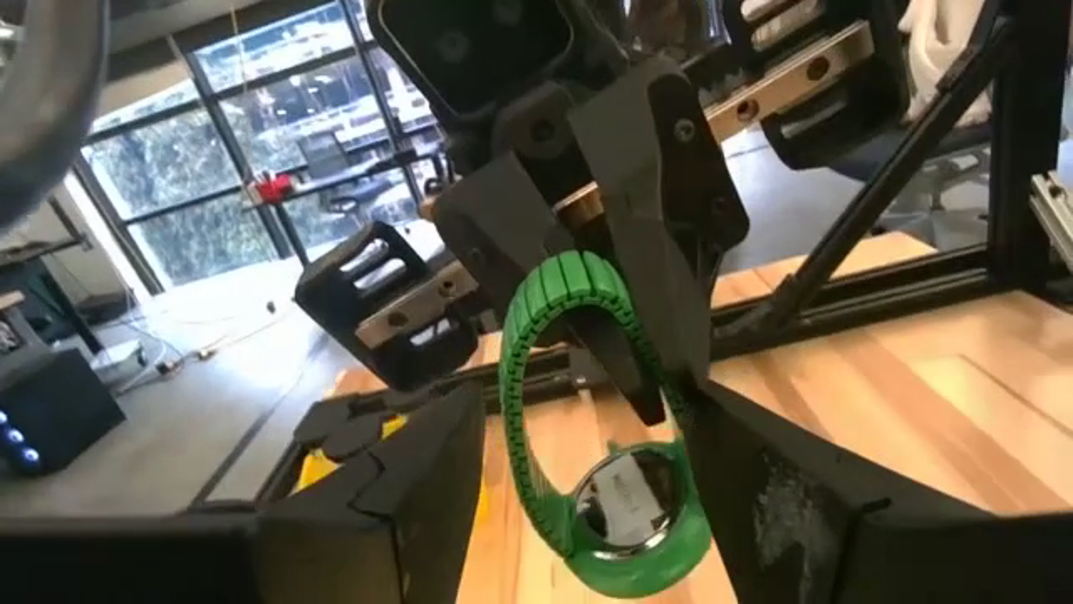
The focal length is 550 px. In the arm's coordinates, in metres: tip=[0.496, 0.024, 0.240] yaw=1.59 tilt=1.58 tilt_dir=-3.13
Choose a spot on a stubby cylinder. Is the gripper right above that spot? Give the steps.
Stubby cylinder: at (590, 440)
Spot straight below the gripper: (590, 401)
Gap right in the picture ≈ -0.028 m
Gap up in the picture ≈ 0.319 m, after correcting for the viewing angle (in raw pixels, the point is below the landing spot)
Picture right, in the arm's axes = (cos(yaw), sin(yaw)) = (cos(1.59), sin(1.59)) = (-0.019, 1.000)
Picture up, in the arm's axes = (-sin(yaw), cos(yaw)) = (-1.000, -0.019)
Move = gap right * picture right + gap up * picture up = -0.028 * (-0.019, 1.000) + 0.319 * (-1.000, -0.019) = (-0.318, -0.034) m
New position = tip + move = (0.496, 0.024) + (-0.318, -0.034) = (0.178, -0.010) m
Distance to move = sqrt((-0.318)^2 + (-0.034)^2) = 0.320 m
Lined up (within 0.02 m)? 0.320 >= 0.02, so no
